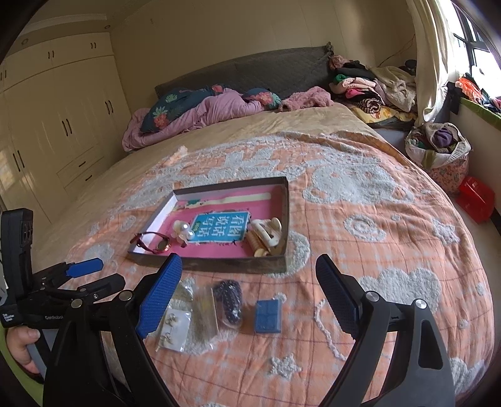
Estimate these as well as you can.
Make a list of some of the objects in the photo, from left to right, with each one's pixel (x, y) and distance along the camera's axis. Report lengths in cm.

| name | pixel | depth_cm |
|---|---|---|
| clear plastic bag | [173, 333] | 21.2 |
| clear plastic bag | [183, 292] | 26.0 |
| white hair claw clip | [183, 232] | 34.3 |
| clear plastic bag | [204, 306] | 22.7 |
| clear plastic bag | [227, 294] | 23.6 |
| purple blanket | [229, 105] | 140.0 |
| pink shallow box | [266, 198] | 43.0 |
| blue square box | [268, 317] | 19.8 |
| white hair claw clip | [269, 231] | 30.6 |
| folded clothes pile | [353, 85] | 113.7 |

